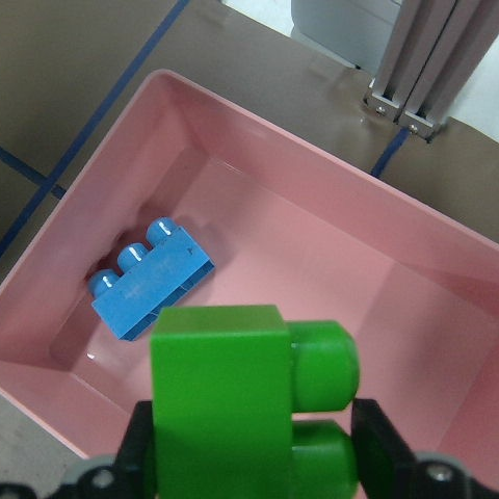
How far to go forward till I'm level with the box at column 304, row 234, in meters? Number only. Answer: 0.251
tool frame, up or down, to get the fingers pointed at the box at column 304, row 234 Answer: up
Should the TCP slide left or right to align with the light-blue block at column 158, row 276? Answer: left
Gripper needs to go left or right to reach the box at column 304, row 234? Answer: right
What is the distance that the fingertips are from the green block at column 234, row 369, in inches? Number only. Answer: 1.7
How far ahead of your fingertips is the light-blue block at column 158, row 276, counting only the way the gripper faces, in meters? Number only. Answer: 0.221
